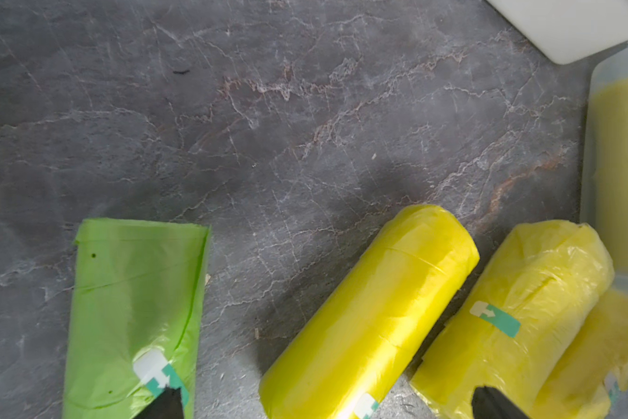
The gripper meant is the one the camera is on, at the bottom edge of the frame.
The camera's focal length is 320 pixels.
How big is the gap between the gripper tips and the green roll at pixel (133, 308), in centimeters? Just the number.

7.9

